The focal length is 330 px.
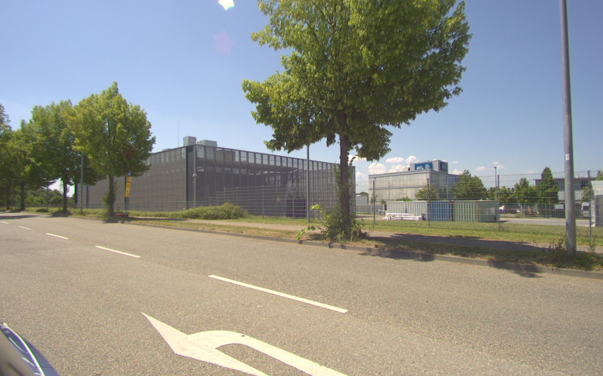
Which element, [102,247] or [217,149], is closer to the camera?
[102,247]

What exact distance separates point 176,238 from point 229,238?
1.98 m

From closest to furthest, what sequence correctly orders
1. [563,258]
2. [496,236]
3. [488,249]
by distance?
[563,258] → [488,249] → [496,236]

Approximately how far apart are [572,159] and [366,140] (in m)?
5.56

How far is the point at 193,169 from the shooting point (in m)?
35.7

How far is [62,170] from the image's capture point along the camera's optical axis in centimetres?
2827

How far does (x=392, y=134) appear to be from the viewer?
1049 centimetres

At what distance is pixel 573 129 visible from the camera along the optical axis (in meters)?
6.37

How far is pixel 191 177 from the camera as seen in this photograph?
36054 millimetres

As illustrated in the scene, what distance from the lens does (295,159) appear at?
48.7 meters

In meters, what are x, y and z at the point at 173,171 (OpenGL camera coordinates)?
(-15.15, 1.87, -38.43)

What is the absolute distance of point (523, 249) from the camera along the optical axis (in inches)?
305

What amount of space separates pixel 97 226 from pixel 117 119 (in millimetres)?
6586

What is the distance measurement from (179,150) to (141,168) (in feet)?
55.9

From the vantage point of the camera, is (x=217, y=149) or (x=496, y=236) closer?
(x=496, y=236)

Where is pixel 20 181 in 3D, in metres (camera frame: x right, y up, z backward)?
(-33.21, 0.75, -38.03)

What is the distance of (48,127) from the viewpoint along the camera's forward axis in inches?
1103

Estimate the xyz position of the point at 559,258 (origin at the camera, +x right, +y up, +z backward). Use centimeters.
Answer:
(478, -127, -625)

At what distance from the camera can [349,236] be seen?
9235mm

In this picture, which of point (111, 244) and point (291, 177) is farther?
point (291, 177)

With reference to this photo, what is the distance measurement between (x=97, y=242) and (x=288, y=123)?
740cm

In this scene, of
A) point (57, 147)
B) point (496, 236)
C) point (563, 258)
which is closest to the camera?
point (563, 258)

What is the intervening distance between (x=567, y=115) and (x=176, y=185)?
121ft
